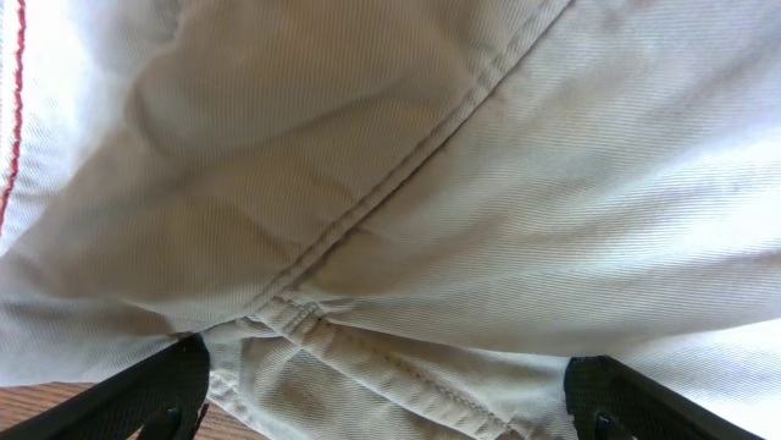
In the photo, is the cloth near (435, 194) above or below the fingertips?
above
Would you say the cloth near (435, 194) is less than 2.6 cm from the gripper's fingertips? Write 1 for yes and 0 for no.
0
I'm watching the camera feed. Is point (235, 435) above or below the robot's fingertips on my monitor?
below
